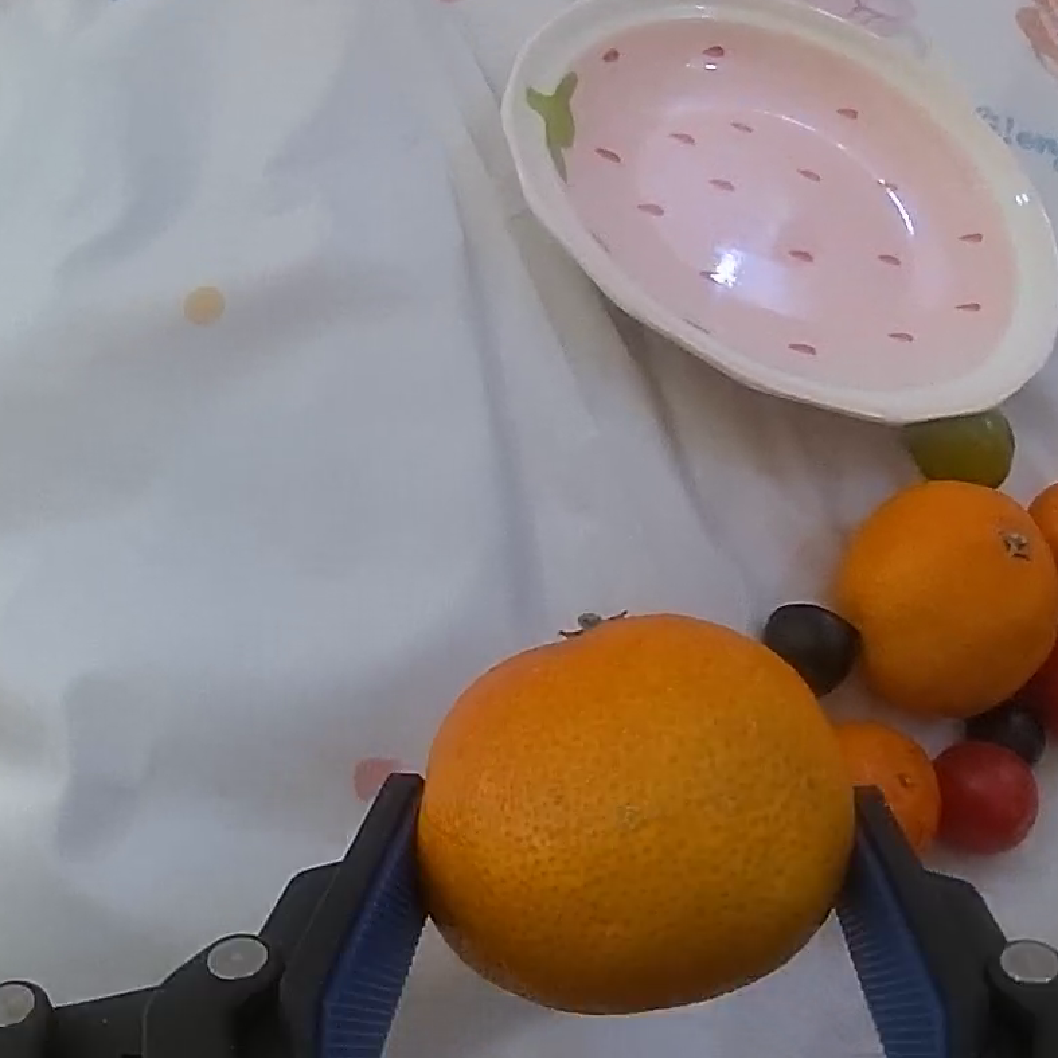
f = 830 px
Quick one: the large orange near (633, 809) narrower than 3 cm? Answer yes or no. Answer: No
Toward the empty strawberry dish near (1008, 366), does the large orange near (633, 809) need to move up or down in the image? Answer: Up
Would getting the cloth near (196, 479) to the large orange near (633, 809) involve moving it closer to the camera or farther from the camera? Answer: Closer
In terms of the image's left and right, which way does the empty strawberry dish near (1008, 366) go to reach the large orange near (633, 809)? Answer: Left
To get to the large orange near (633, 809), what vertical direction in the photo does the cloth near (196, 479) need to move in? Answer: Down
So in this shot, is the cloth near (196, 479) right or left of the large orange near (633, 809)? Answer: Left
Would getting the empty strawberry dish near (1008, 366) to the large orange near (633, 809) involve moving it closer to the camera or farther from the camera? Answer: Closer
